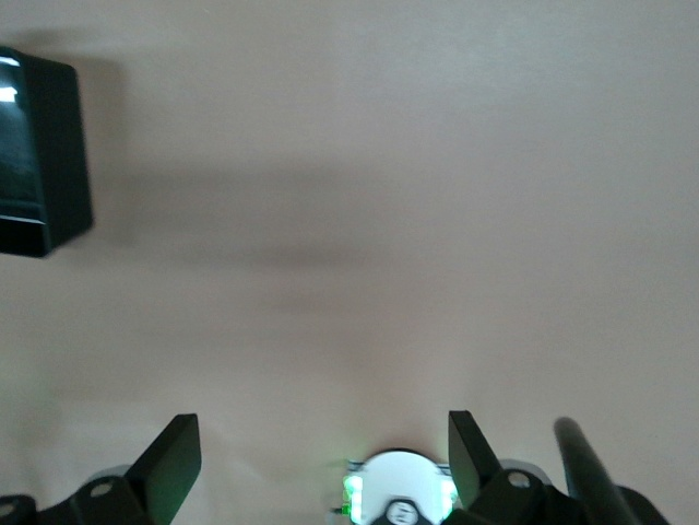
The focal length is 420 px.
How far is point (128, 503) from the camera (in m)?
0.10
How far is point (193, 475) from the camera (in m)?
0.14
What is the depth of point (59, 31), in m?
0.53
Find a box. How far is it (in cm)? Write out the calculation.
Pixel: (38, 164)
Opposite edges: (46, 59), (46, 254)
Size in the image = 254 - 59 = 195 px
Physical size ≈ 23.6 cm
Distance = focal length × physical size / size in the image = 420 × 23.6 / 195 = 50.8 cm
